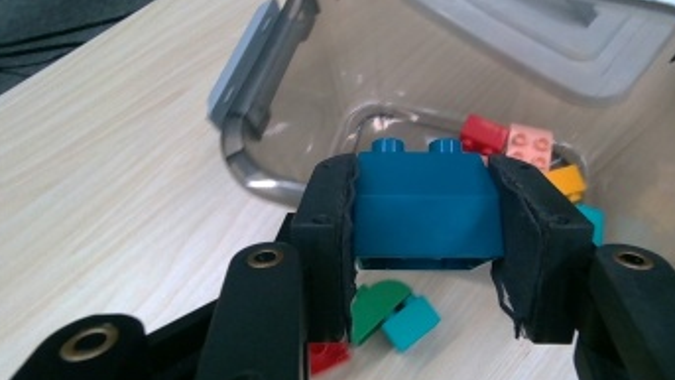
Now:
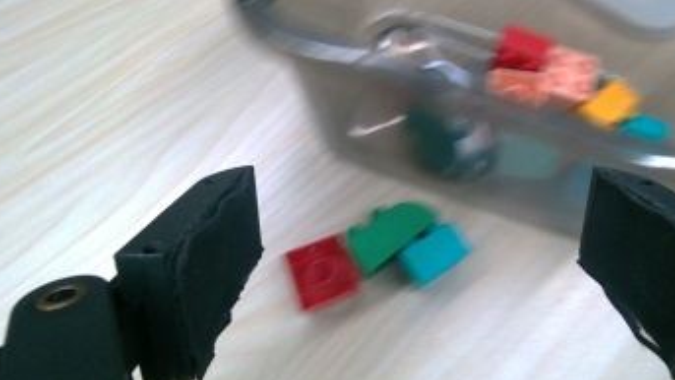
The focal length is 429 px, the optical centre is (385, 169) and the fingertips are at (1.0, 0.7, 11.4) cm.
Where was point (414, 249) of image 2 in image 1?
[394, 319]
